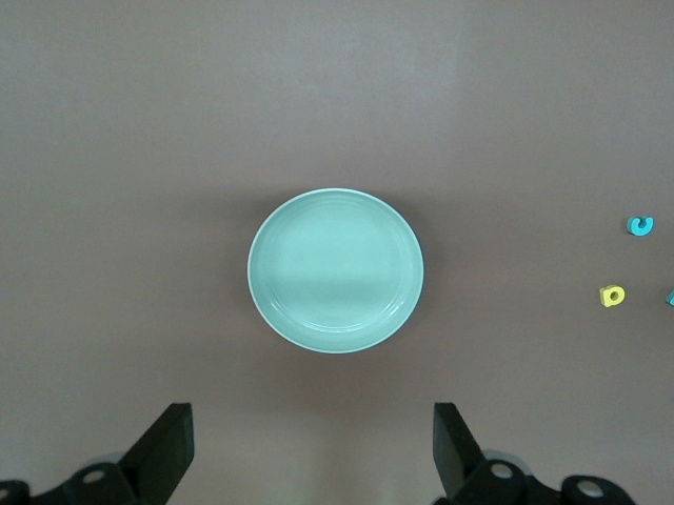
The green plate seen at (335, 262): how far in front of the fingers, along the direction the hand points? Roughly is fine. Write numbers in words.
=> thirty-two centimetres
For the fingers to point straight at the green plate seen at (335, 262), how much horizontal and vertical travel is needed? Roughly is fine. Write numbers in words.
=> right by zero centimetres, then up by three centimetres
